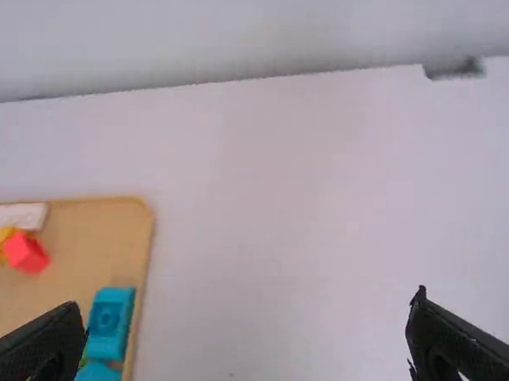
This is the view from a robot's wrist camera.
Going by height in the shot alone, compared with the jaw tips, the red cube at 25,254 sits higher.
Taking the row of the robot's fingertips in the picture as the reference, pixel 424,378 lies below it.
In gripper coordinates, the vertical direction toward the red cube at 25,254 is down.
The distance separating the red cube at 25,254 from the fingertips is 31.4cm.
